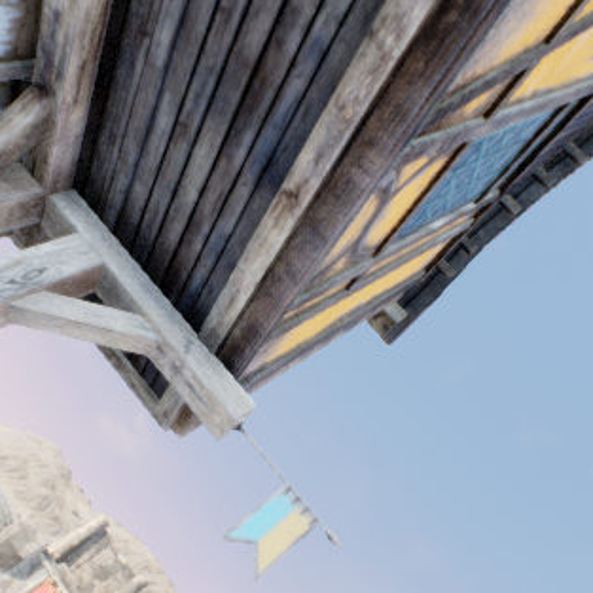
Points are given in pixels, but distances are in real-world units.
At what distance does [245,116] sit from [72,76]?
1.04 m

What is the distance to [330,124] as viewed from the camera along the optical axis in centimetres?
252

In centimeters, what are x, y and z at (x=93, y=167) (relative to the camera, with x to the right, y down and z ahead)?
(-122, -74, 365)

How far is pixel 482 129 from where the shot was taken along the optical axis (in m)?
3.27

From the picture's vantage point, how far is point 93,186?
372 centimetres

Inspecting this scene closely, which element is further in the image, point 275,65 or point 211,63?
point 211,63

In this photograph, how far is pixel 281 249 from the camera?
2.92 m

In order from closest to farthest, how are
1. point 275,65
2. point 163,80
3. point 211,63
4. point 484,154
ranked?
1. point 275,65
2. point 211,63
3. point 163,80
4. point 484,154

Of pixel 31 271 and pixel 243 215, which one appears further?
pixel 31 271

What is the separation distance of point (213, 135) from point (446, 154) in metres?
1.19

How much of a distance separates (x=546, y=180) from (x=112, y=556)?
38580 millimetres

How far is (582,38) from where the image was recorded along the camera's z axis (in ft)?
11.3

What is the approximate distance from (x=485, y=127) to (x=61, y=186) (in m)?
2.42

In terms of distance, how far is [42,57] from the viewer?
3239mm

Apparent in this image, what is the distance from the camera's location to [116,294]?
3.55 metres

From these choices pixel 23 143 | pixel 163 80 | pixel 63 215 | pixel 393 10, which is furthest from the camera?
pixel 63 215

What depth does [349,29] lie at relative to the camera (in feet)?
7.91

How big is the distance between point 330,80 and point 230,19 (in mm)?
558

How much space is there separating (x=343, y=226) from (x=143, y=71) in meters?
1.30

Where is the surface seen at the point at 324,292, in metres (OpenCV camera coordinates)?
(0.15, 0.00, 3.60)

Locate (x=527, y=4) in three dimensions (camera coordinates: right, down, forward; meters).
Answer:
(0.82, -1.03, 2.50)

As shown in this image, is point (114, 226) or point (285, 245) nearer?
point (285, 245)

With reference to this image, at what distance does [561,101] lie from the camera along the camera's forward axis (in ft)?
13.5
